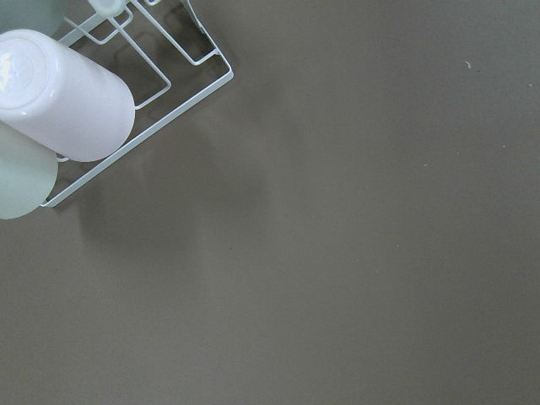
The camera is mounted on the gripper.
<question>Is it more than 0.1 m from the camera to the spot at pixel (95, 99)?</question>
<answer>yes</answer>
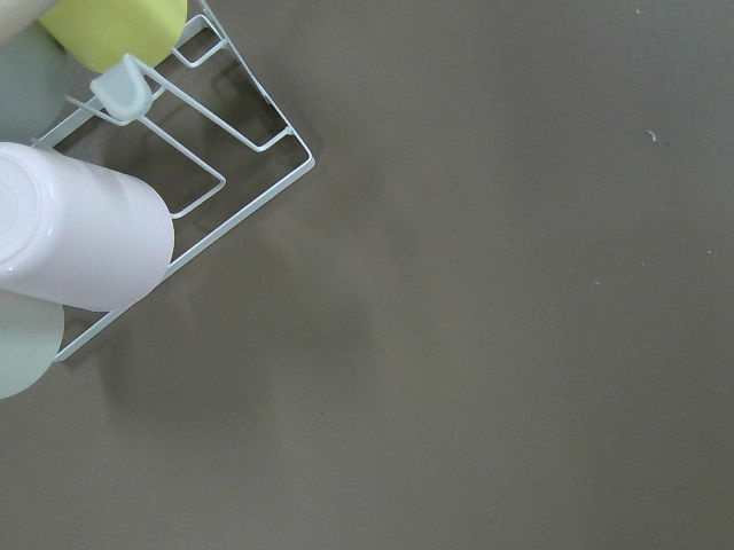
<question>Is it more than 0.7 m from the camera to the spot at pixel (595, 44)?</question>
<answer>no</answer>
